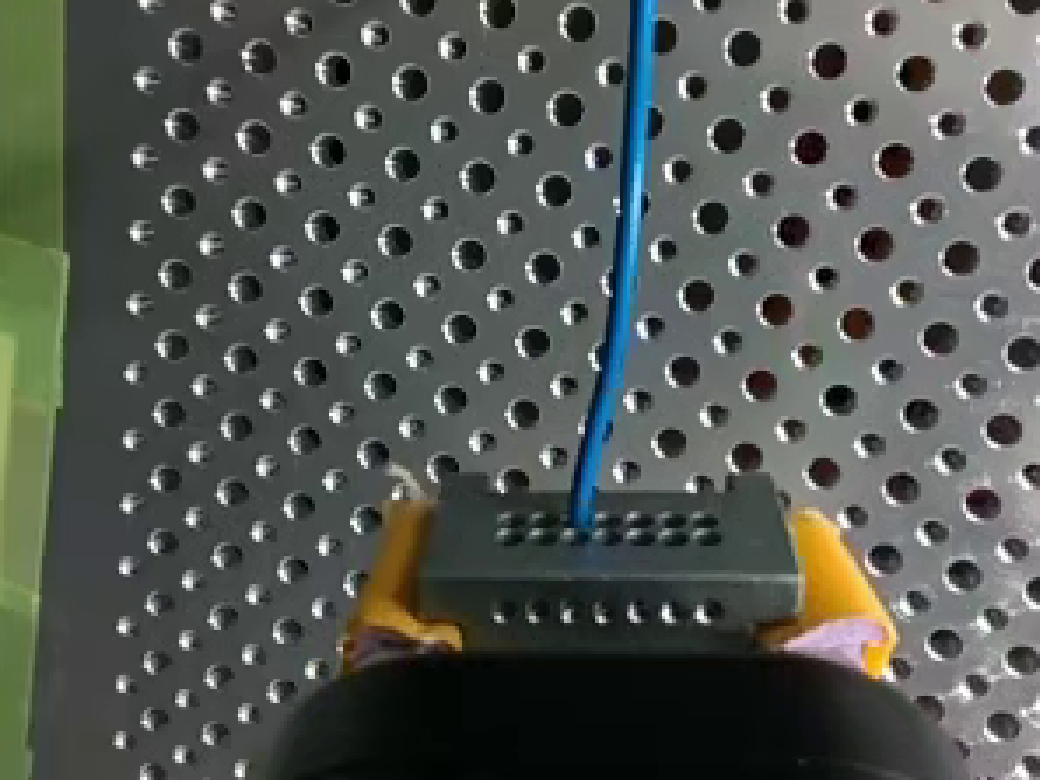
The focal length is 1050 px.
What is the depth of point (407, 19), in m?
0.26
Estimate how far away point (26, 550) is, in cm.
31.8
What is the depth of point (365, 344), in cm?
28.4
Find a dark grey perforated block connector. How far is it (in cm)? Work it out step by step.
Location: (677, 575)
Edge pixels: (425, 563), (796, 563)
Apparent size = 796 - 425 = 371 px
Actual size ≈ 4.0 cm
Distance = focal length · actual size / apparent size = 1050 · 4.0 / 371 = 11.3 cm
